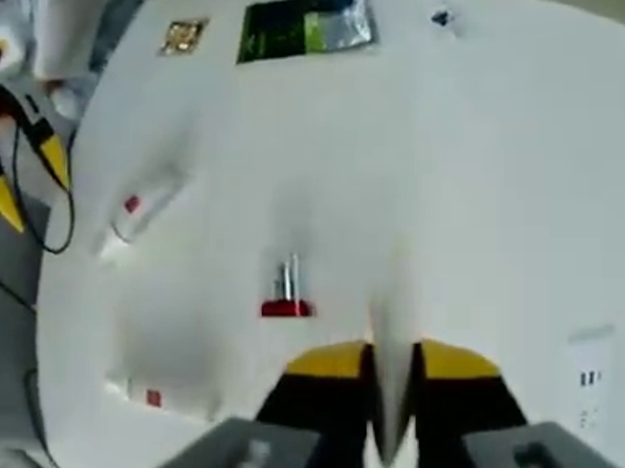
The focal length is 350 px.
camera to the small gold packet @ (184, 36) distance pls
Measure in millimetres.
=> 373 millimetres from the camera.
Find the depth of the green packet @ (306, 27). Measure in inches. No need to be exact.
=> Estimated at 13 inches.
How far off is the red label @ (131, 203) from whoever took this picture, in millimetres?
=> It's 287 millimetres away.
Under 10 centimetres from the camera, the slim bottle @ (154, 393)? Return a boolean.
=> false
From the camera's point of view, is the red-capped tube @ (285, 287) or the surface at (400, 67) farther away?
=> The more distant is the surface at (400, 67).
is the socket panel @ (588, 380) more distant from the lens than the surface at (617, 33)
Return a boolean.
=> false
